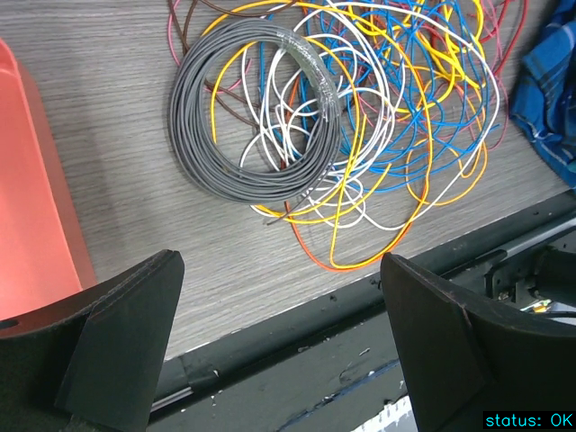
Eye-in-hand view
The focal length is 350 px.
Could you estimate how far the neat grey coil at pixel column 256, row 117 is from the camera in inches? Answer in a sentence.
I'd estimate 9.7 inches.

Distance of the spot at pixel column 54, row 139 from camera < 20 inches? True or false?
True

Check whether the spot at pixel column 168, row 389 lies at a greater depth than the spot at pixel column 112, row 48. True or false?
True

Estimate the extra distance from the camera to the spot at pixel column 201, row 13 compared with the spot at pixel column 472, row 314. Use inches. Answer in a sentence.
My estimate is 5.6 inches.

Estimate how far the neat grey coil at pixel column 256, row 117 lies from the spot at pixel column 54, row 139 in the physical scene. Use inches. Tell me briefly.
roughly 4.8 inches

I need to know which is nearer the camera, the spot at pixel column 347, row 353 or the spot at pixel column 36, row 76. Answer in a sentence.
I'd say the spot at pixel column 36, row 76.

